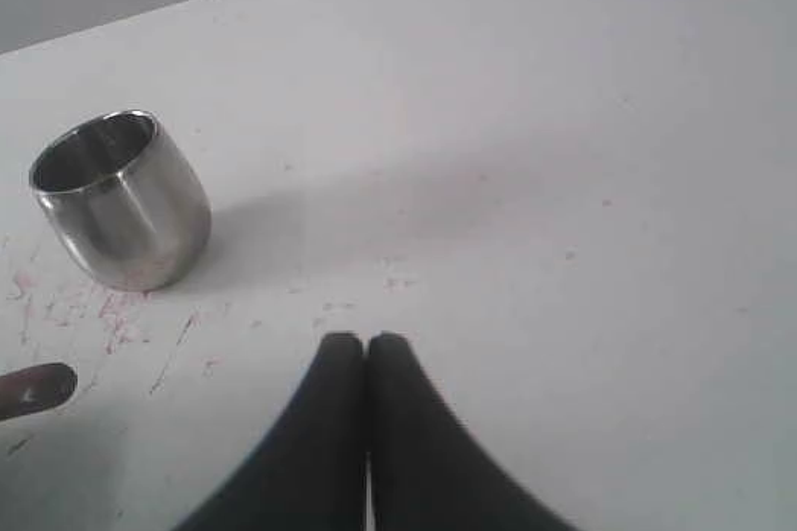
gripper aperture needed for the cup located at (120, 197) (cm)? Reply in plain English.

The width across the cup located at (120, 197) works out to 7.3 cm.

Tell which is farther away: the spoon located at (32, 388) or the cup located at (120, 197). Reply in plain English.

Depth comparison of the spoon located at (32, 388) and the cup located at (120, 197): the farther is the cup.

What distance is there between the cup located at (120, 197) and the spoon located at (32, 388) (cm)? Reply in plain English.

The segment joining the cup located at (120, 197) and the spoon located at (32, 388) has a length of 12.6 cm.

